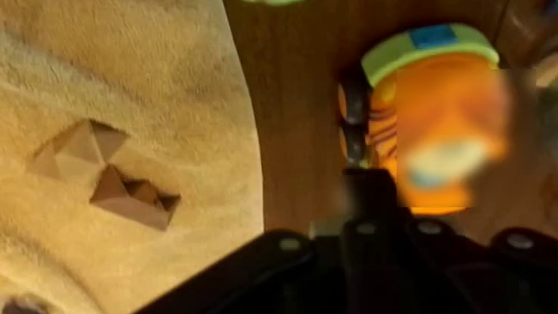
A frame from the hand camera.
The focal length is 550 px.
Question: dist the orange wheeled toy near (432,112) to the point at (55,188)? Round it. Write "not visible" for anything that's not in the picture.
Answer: ~23 cm.

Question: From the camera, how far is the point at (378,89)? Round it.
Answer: ~30 cm.

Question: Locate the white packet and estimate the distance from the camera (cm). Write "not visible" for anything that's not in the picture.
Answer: not visible

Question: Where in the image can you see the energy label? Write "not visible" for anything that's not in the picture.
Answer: not visible

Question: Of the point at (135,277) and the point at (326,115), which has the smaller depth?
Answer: The point at (326,115).

